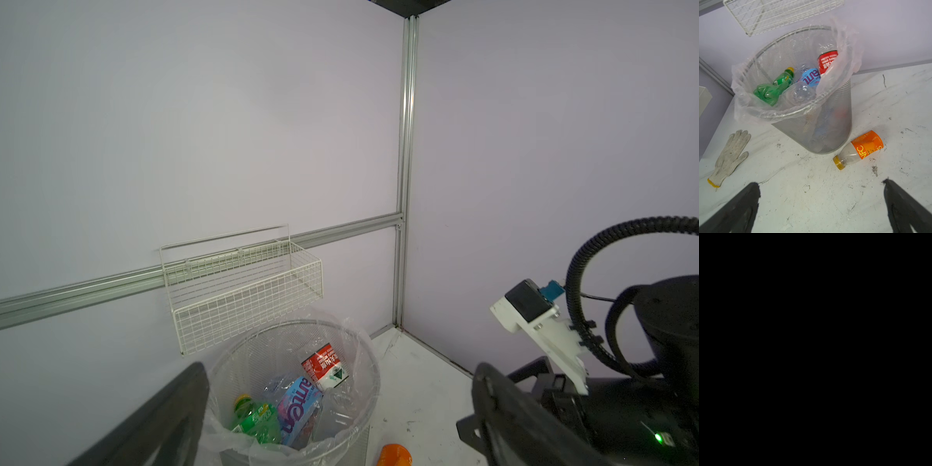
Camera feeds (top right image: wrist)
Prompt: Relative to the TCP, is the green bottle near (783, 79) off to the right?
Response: no

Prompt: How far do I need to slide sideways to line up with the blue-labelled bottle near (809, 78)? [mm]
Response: Looks like 21 mm left.

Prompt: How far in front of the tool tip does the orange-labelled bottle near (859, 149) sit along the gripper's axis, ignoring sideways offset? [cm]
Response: 22.3 cm.

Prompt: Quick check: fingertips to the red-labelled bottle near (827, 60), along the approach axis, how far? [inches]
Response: 10.0 in or so.

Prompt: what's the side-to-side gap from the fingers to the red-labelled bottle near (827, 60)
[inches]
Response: About 0.8 in right.

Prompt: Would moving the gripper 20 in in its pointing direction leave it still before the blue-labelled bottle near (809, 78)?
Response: no

